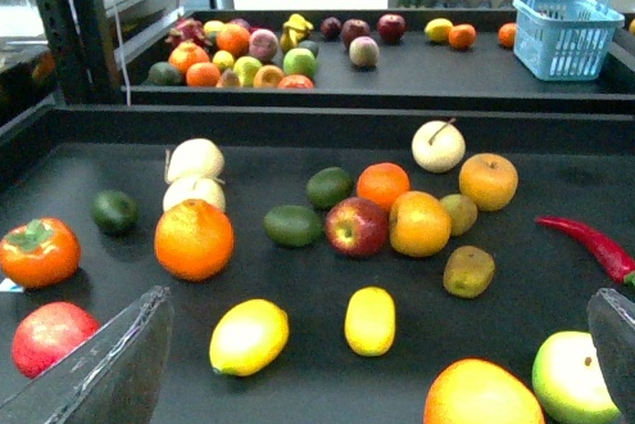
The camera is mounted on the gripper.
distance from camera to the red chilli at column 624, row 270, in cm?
67.3 cm or so.
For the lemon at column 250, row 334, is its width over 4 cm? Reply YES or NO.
YES
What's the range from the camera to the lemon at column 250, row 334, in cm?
54.7 cm.
